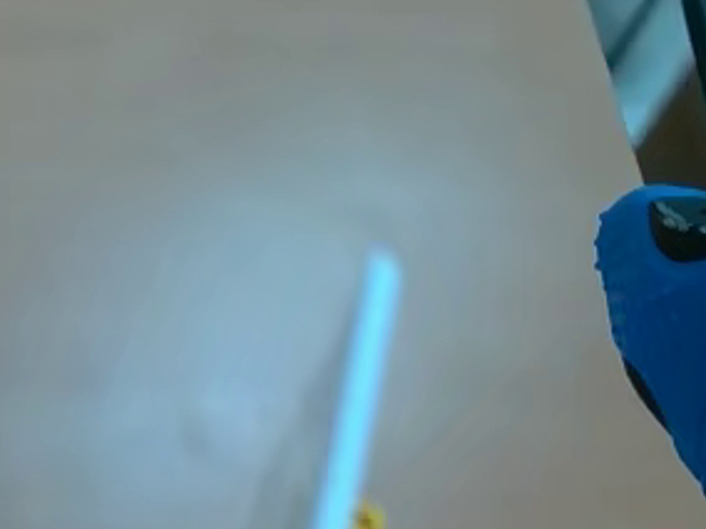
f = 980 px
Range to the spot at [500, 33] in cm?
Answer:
43.9 cm
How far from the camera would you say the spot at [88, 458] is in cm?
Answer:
30.7 cm
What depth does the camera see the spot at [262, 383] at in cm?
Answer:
33.1 cm
